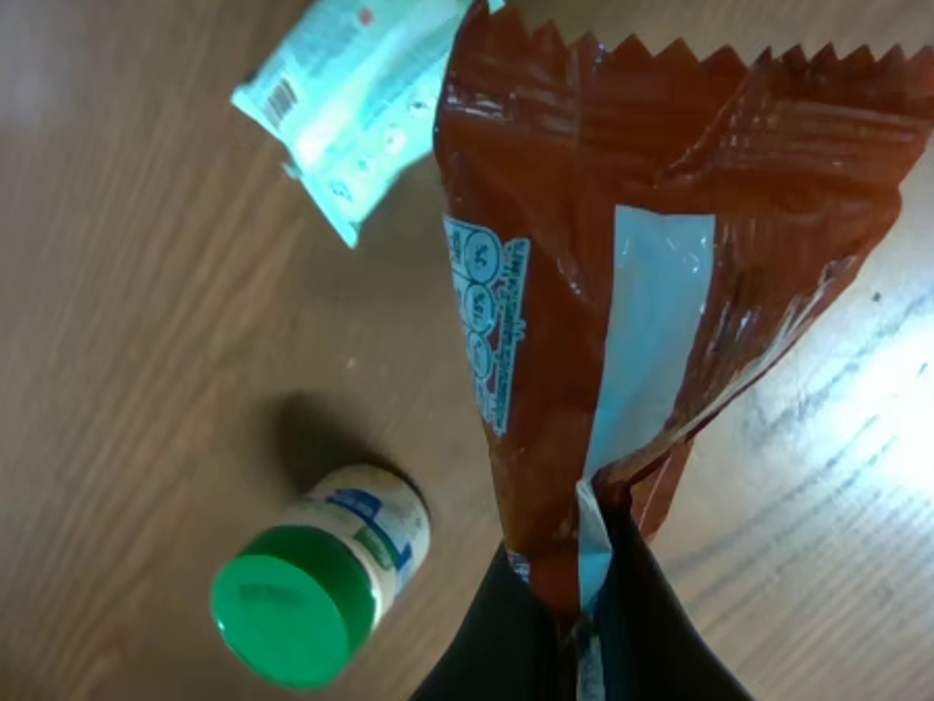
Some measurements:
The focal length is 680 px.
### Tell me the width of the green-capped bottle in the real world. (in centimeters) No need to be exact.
6

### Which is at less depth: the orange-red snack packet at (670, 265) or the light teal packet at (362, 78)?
orange-red snack packet

